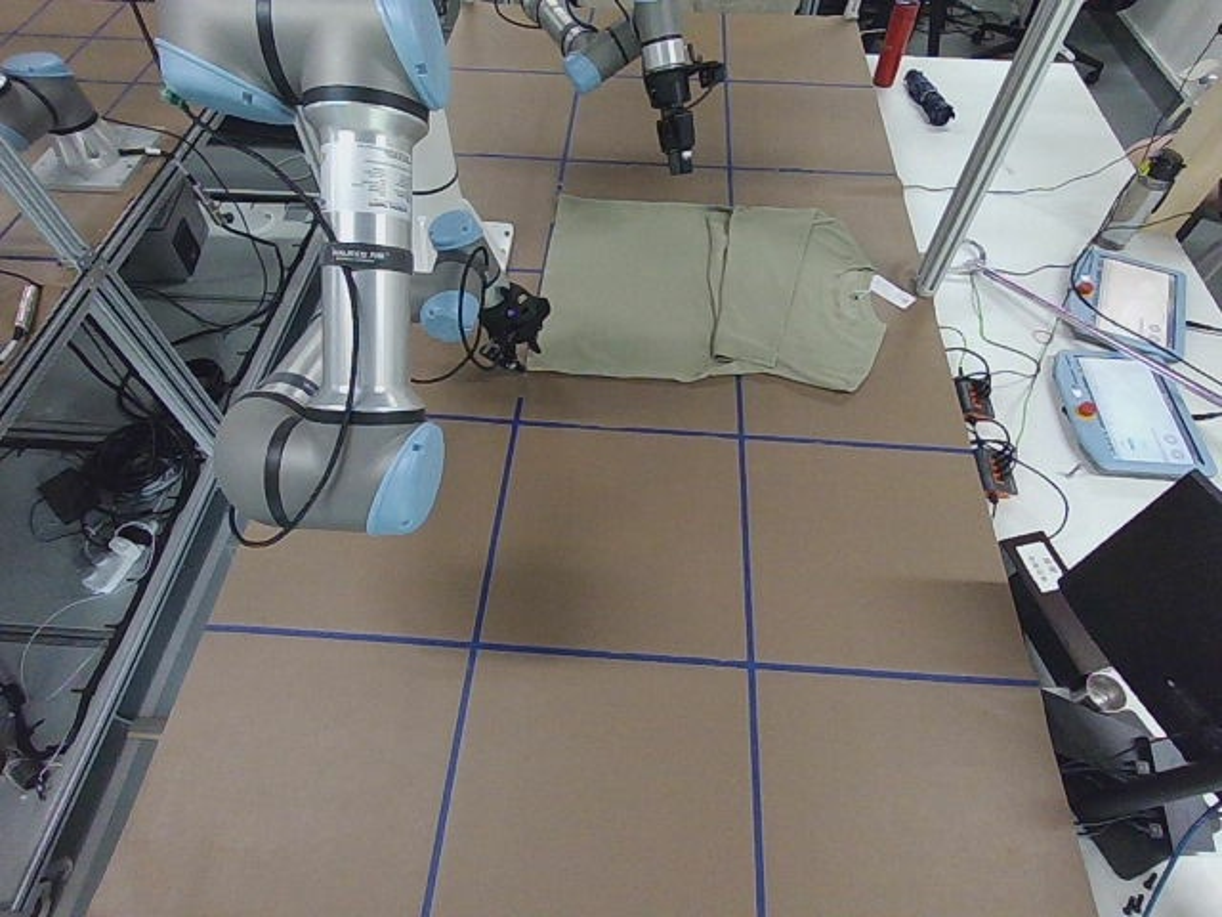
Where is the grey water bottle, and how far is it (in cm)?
(1144, 193), 156.5 cm
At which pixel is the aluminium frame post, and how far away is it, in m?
(1047, 31), 1.021 m
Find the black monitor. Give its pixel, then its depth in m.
(1150, 595), 0.864 m
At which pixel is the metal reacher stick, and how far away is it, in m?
(1089, 325), 1.499 m
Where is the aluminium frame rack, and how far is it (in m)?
(147, 346), 1.734 m
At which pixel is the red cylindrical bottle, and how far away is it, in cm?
(900, 29), 198.2 cm
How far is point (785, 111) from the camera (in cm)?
185.4
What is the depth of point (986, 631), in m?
1.03
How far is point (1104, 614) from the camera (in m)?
0.94
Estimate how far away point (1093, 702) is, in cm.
103.4
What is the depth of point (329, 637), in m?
1.03
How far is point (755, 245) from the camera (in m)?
1.52
